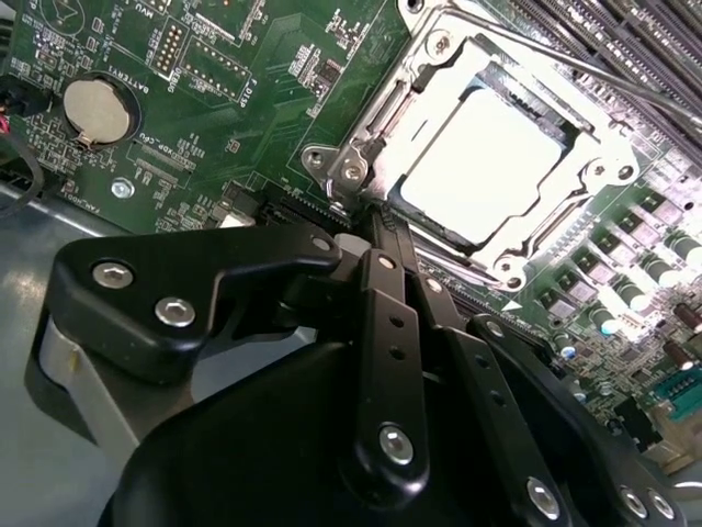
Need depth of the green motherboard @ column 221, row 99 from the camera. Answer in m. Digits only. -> 0.141
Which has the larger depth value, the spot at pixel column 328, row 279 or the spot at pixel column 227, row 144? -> spot at pixel column 227, row 144
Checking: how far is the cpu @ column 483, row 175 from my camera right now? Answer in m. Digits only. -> 0.146
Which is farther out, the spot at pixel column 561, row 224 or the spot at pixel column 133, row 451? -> spot at pixel column 561, row 224
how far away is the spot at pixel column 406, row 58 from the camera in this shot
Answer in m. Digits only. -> 0.130
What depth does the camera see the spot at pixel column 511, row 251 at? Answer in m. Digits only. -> 0.166
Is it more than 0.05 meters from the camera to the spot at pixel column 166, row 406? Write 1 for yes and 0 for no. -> 1
